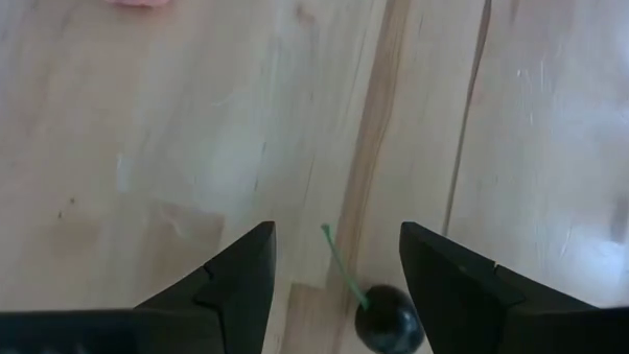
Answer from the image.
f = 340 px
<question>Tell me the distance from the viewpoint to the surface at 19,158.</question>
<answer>The surface at 19,158 sits about 13.3 cm away.</answer>
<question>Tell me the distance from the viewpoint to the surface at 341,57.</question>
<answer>The surface at 341,57 sits about 15.0 cm away.</answer>
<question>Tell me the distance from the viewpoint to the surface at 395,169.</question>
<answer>The surface at 395,169 sits about 14.5 cm away.</answer>
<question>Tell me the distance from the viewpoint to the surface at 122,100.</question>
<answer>The surface at 122,100 sits about 13.9 cm away.</answer>
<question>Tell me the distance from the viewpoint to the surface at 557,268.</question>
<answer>The surface at 557,268 sits about 15.5 cm away.</answer>
